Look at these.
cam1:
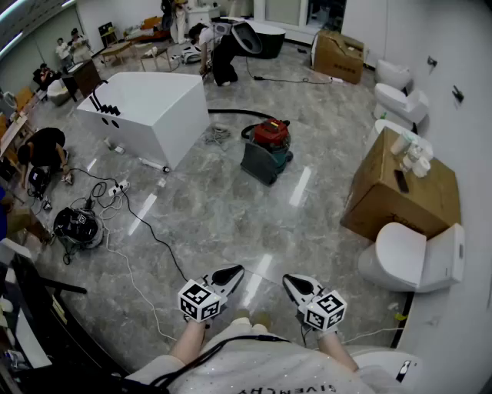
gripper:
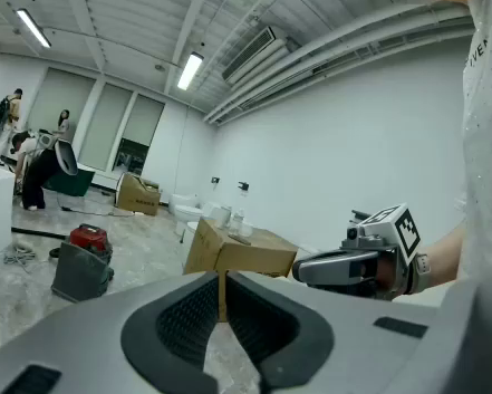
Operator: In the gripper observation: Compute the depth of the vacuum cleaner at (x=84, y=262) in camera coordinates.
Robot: 0.61 m
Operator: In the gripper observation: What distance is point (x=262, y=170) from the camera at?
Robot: 2.35 m
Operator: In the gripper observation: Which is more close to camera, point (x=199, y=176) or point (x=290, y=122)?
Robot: point (x=290, y=122)
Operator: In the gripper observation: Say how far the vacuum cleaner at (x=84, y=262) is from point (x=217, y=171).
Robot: 3.14 m
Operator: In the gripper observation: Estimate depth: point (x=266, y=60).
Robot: 1.84 m
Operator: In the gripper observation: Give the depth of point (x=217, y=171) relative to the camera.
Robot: 3.61 m
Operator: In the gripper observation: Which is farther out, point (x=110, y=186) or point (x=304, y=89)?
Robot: point (x=110, y=186)
